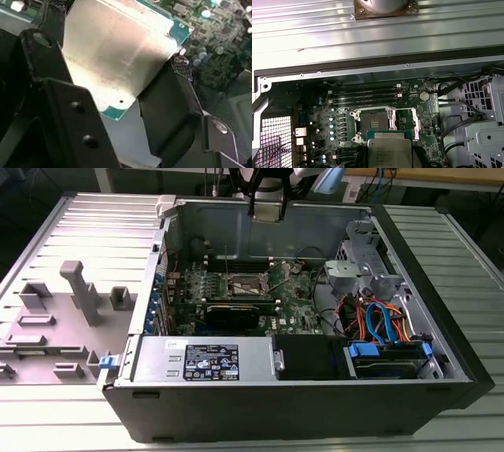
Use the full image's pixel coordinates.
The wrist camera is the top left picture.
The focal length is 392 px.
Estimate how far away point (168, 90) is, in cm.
13.8
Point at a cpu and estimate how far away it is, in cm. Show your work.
Pixel: (120, 43)
Endpoints: (72, 4), (153, 77)
Size in pixels = √((153 − 72)² + (77 − 4)²) = 109 px
Real size ≈ 4.1 cm
Depth = focal length × real size / size in pixels = 392 × 4.1 / 109 = 14.7 cm
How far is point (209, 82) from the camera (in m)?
0.389
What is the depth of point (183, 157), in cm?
11.3
